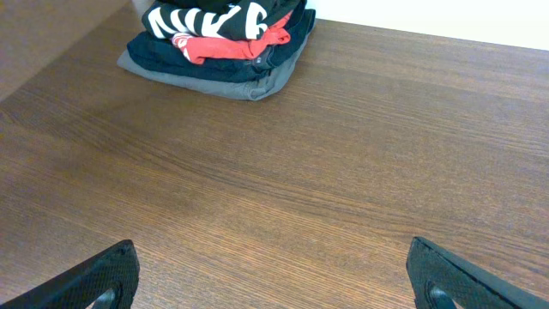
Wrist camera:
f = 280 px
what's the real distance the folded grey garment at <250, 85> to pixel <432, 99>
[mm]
282 mm
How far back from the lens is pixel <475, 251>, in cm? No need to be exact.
29 cm
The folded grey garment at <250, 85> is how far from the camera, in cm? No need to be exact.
42 cm
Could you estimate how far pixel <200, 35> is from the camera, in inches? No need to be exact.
16 in
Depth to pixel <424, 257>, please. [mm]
86 mm
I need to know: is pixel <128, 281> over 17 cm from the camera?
no
